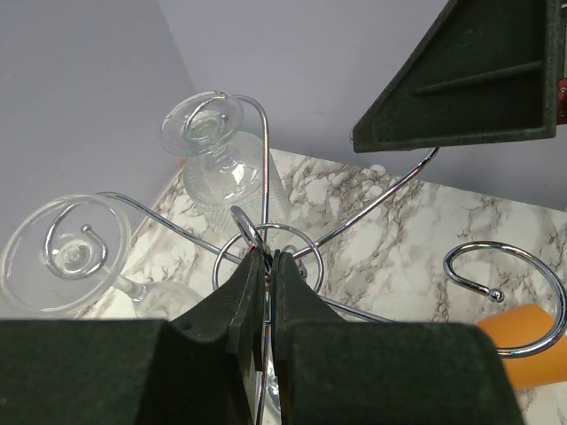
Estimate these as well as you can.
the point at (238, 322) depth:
7.4 centimeters.
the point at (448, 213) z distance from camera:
53.8 centimeters.
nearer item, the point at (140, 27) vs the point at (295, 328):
The point at (295, 328).
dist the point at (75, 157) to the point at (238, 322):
51.8 centimeters.
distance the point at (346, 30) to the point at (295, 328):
50.6 centimeters.
